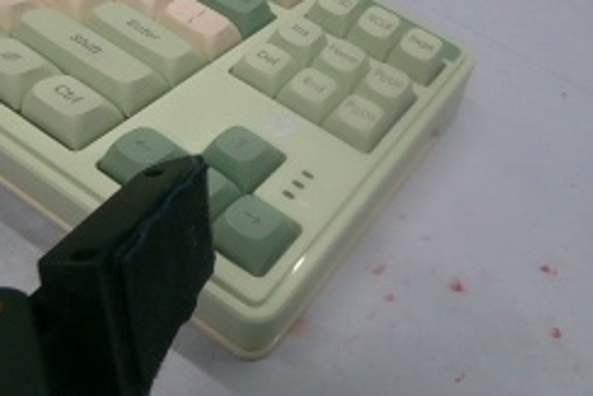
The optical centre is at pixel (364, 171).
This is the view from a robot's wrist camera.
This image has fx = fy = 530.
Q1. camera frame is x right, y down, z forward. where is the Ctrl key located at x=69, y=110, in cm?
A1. (-8.3, -1.7, 14.8)

